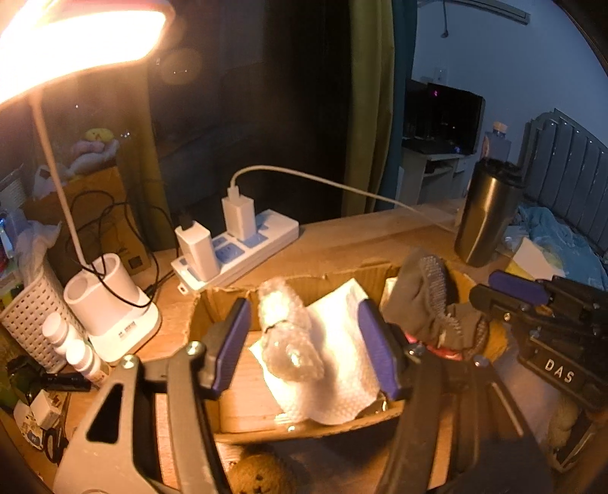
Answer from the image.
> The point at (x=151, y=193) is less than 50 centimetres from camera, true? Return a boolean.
true
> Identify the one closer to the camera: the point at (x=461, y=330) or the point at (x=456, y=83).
In the depth comparison of the point at (x=461, y=330) and the point at (x=456, y=83), the closer one is the point at (x=461, y=330).
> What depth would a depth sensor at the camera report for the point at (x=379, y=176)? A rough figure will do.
Looking through the camera, the point at (x=379, y=176) is about 88 centimetres away.
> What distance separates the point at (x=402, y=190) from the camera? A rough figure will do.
From the viewpoint of this photo, the point at (x=402, y=190) is 109 centimetres away.
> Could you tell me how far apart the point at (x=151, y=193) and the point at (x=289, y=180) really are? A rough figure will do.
Between the point at (x=151, y=193) and the point at (x=289, y=180), the distance is 52 centimetres.
